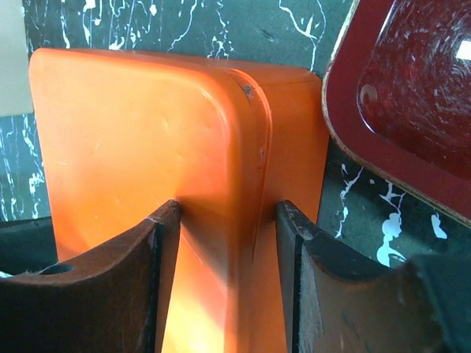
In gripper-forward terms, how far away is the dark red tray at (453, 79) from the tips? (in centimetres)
2.5 centimetres

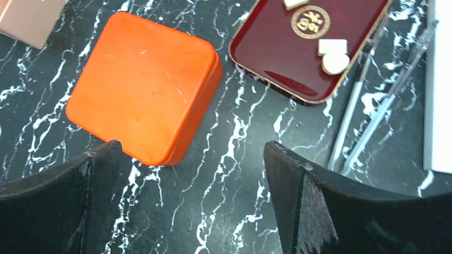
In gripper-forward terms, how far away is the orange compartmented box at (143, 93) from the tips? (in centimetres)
16.9 centimetres

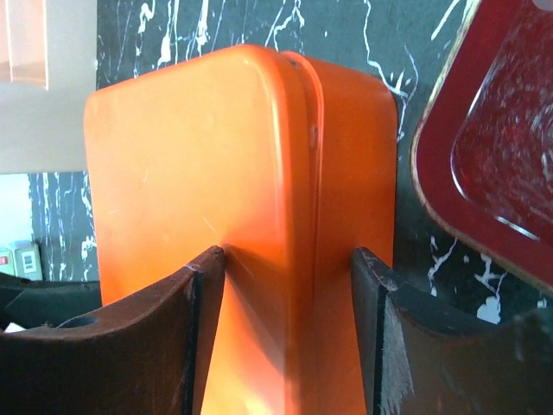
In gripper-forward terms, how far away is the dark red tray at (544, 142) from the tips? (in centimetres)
1.6 centimetres

